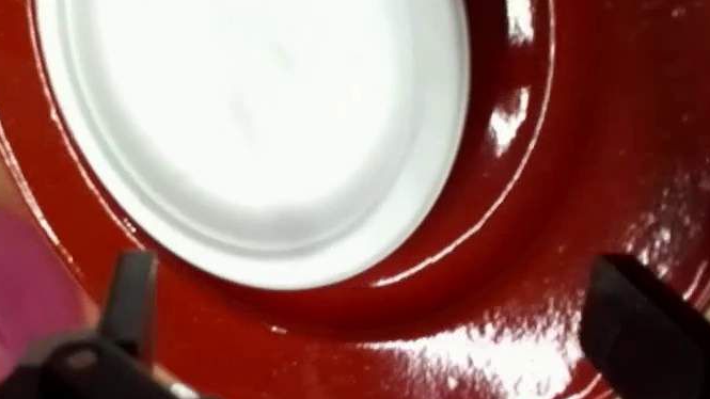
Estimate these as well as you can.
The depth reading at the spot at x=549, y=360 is 7.9 inches.
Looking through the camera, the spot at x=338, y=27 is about 8.4 inches away.
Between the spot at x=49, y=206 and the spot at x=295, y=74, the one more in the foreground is the spot at x=295, y=74.
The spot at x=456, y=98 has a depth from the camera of 7.7 inches.
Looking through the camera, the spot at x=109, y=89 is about 10.2 inches away.
